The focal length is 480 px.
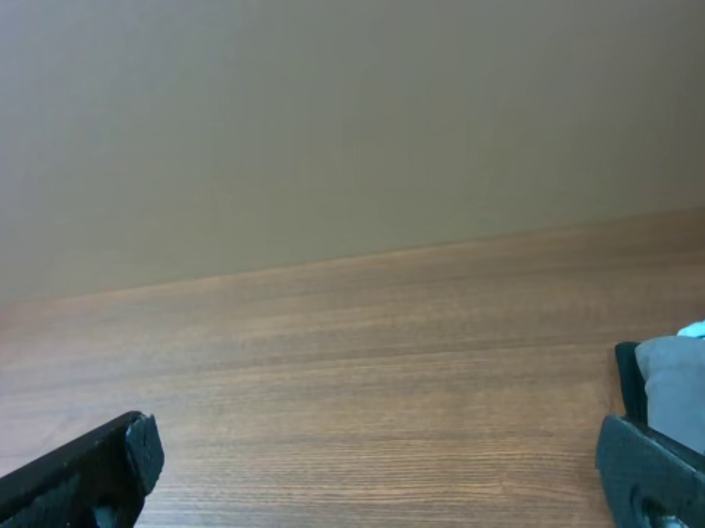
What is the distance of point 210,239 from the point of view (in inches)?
26.87

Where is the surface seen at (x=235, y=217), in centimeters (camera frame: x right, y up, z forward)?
(-15.8, 6.3, 65.9)

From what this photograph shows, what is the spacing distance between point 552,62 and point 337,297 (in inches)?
13.79

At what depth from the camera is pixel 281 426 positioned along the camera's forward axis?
0.38m

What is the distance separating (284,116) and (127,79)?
0.20 m

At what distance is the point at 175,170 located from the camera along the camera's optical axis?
64.3 cm

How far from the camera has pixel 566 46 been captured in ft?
1.60

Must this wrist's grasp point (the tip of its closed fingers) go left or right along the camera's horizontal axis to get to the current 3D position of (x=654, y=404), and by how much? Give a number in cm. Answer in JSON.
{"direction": "right", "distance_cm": 17.6}

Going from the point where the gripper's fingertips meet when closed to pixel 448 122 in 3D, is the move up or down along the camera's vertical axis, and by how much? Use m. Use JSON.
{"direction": "up", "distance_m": 0.199}

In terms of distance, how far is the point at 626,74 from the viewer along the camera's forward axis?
48.8 cm

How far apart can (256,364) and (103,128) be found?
1.286 feet

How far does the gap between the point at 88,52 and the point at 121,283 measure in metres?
0.33

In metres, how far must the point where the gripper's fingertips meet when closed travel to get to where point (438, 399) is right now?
0.29

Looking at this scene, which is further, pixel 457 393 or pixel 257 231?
pixel 257 231

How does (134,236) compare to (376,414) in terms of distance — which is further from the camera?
(134,236)

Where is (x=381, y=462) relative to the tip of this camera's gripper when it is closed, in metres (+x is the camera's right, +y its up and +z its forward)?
(0.015, -0.101, 0.229)

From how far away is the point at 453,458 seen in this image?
31.2 centimetres

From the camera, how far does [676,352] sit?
0.30m

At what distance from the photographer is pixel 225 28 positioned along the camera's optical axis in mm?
543

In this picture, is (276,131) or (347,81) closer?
(347,81)

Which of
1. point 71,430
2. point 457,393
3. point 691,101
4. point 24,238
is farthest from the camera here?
point 24,238

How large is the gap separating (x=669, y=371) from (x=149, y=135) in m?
0.62

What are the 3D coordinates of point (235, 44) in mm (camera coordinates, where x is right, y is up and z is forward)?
(-133, 251, 550)

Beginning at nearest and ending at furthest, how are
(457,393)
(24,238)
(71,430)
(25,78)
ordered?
(457,393), (71,430), (25,78), (24,238)

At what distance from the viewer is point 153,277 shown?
0.73 metres

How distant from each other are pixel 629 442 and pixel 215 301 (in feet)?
1.93

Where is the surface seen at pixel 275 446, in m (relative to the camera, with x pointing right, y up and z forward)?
(-0.058, -0.138, 0.364)
